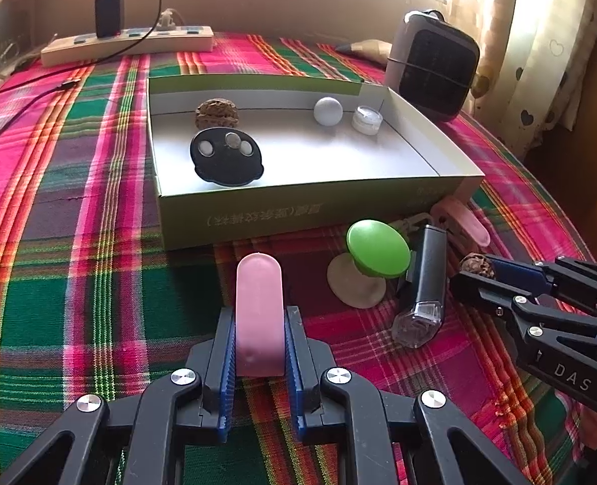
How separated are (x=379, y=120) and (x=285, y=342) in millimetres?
233

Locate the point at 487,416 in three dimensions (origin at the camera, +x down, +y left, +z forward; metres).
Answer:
(0.093, -0.106, 0.126)

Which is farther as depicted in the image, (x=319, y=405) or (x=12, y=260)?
(x=12, y=260)

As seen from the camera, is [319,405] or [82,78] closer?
[319,405]

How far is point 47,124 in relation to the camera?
186 millimetres

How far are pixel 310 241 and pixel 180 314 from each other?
3.14 inches

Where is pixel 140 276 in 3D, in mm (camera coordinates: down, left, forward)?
(16, 74, 132)

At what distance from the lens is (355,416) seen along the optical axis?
6.5 cm

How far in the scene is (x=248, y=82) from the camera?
0.232 meters

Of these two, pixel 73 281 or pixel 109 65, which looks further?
pixel 109 65

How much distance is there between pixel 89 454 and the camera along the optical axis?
42 mm

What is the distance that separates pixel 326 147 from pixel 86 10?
1.790 ft

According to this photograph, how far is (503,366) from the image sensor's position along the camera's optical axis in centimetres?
14.9

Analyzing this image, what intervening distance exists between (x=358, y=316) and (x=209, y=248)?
0.270 feet

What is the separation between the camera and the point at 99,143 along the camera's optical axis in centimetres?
18.5

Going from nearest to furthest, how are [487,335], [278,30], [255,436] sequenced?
[255,436]
[487,335]
[278,30]

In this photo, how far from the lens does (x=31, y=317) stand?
0.100m

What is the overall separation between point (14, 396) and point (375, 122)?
320mm

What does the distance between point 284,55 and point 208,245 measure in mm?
390

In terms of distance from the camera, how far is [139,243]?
0.468 ft

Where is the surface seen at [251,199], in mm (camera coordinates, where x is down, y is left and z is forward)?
(-19, 21, 138)

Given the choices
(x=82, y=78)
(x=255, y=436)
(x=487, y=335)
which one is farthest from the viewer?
(x=82, y=78)

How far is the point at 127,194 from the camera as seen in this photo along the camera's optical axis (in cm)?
16.1
